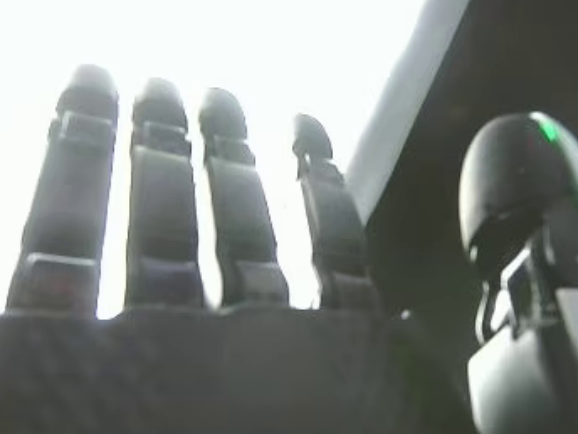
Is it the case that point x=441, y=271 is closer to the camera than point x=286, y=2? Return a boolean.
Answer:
False
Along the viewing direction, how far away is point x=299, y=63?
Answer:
It's roughly 57 cm from the lens.
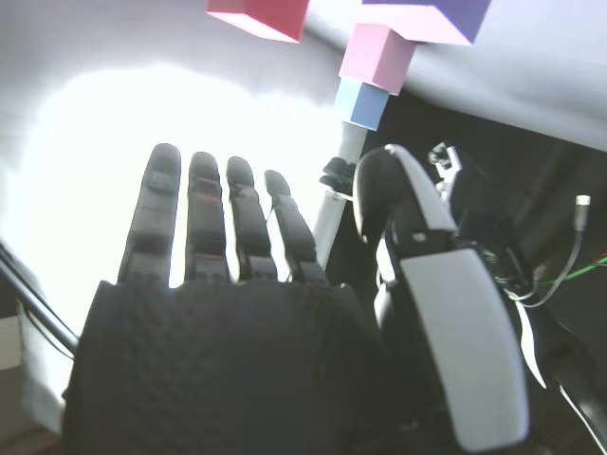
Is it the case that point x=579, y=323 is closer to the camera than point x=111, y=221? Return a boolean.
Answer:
False
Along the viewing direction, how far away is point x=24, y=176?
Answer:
It's roughly 34 cm from the lens.
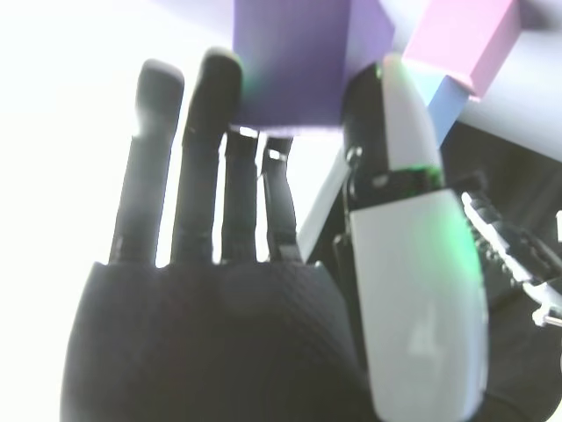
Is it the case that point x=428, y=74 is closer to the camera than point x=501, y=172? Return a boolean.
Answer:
True
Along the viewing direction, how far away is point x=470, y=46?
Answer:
It's roughly 22 cm from the lens.
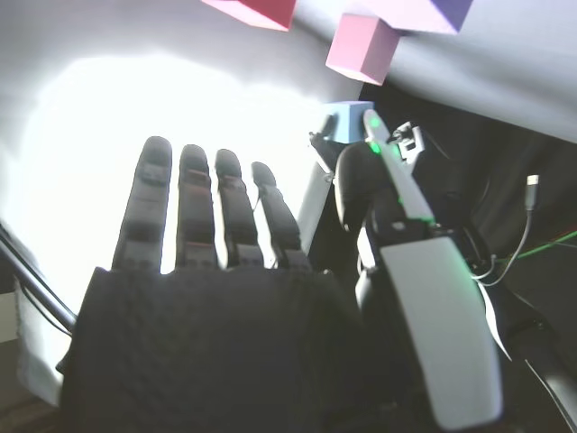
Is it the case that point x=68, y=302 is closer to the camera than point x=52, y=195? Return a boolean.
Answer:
False
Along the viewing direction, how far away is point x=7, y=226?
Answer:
It's roughly 36 cm from the lens.
